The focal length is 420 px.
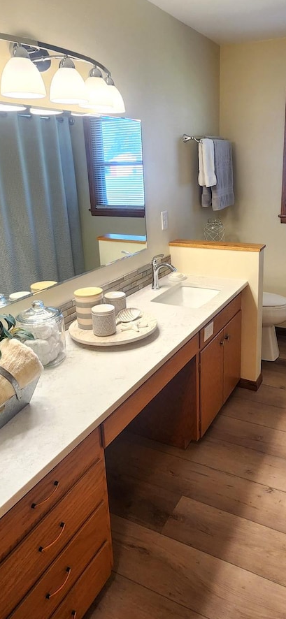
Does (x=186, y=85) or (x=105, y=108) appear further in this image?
(x=186, y=85)

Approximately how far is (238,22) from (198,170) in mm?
961

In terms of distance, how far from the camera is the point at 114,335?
1.74m

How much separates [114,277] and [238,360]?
1.04 m

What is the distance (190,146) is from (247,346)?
142 cm

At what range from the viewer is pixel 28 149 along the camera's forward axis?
164 cm

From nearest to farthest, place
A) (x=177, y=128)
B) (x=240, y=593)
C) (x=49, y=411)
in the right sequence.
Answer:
(x=49, y=411), (x=240, y=593), (x=177, y=128)

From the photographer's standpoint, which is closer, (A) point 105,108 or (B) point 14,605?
(B) point 14,605

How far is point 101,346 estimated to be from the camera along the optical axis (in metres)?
1.68

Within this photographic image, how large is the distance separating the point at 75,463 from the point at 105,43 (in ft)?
6.04

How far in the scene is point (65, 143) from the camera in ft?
5.92

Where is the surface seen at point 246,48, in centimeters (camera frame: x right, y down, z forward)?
(81, -204, 313)

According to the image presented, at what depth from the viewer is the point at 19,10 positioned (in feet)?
4.93

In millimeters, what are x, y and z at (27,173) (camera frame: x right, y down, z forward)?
(-446, -532, 1651)

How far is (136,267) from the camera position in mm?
2429

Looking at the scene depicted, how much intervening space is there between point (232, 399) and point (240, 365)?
22cm

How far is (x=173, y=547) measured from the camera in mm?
1744

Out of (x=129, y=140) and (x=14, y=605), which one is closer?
(x=14, y=605)

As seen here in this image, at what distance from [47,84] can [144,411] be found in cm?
168

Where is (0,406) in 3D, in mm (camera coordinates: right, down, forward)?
(-375, 254, 1164)

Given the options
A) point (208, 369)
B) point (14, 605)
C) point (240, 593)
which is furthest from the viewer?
point (208, 369)

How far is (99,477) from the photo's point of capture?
1.38m

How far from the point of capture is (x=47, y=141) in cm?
172
